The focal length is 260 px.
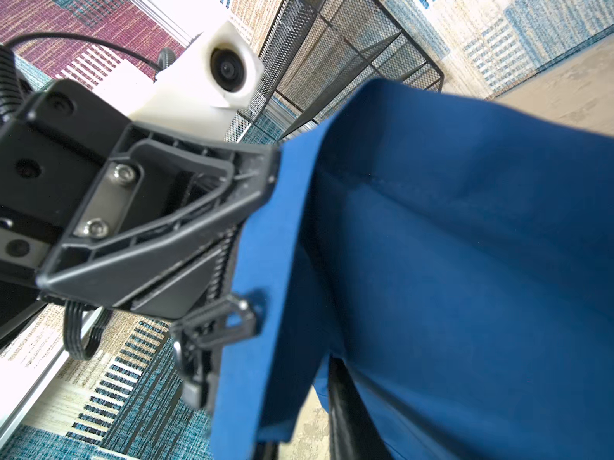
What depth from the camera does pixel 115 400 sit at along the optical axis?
0.533 m

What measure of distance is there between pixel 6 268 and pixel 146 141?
6.0 cm

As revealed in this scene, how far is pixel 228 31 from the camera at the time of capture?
0.136 m

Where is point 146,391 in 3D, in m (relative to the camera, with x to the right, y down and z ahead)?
(-0.342, 0.322, 0.559)

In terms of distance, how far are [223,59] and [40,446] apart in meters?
0.710

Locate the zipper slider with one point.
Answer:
[220,320]

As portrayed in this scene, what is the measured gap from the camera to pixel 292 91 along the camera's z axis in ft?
2.327

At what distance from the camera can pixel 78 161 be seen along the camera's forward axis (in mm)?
97

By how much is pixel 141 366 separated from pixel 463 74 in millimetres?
861

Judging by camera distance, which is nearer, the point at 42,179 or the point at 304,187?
the point at 304,187

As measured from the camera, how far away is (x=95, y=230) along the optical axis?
0.088 meters

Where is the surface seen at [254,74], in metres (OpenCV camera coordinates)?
(-0.030, -0.084, 0.151)

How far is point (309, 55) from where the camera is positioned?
23.82 inches

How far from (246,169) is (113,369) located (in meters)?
0.665

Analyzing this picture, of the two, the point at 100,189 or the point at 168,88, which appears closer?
the point at 100,189

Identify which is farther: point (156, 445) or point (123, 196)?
point (156, 445)

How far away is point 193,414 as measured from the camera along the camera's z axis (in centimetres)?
59.1

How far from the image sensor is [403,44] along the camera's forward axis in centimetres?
48.8
